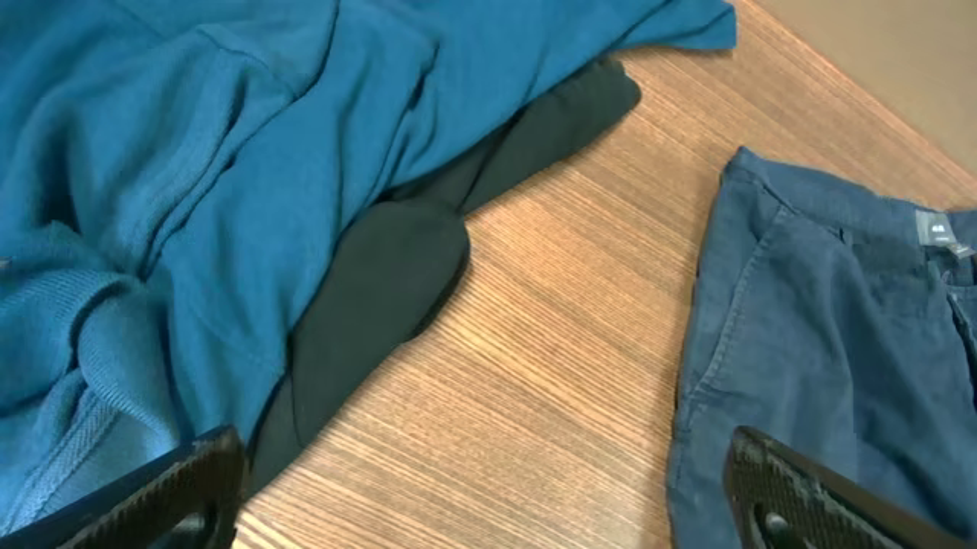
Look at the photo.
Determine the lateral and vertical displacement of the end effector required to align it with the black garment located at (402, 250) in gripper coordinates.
Left 4.2 cm / down 2.3 cm.
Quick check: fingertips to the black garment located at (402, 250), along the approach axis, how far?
Approx. 15.1 cm.
